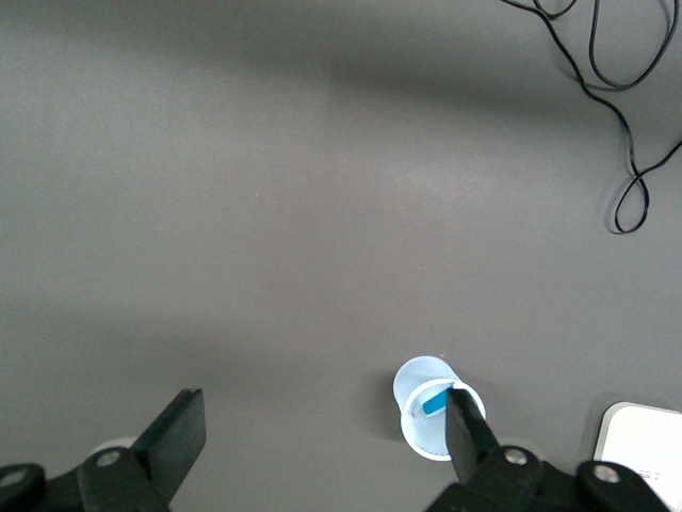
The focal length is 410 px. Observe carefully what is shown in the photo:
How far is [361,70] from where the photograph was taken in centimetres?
50.0

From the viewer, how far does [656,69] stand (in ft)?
1.66

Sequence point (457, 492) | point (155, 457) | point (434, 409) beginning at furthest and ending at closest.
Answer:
point (434, 409)
point (155, 457)
point (457, 492)

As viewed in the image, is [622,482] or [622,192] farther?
[622,192]

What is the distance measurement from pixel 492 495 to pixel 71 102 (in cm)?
59.7

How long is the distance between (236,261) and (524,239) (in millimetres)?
364

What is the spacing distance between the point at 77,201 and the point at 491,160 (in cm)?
51.7

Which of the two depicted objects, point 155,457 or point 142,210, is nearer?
point 155,457

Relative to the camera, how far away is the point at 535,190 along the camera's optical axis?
0.52 m

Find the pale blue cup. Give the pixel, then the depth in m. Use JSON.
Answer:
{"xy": [417, 380], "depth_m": 0.475}

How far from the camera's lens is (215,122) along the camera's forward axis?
1.646 ft

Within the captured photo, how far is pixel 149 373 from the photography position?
52.5 cm

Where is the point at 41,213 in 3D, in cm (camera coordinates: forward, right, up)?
(50.7, -37.6, 5.4)

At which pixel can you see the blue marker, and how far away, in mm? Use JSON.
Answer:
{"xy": [433, 402], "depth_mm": 477}

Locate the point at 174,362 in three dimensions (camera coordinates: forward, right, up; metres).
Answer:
(0.524, -0.217, -0.134)

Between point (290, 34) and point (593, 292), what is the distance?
0.50 meters

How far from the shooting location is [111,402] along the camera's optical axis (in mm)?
527

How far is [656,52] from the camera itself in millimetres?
504

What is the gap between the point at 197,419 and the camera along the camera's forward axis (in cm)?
14.8
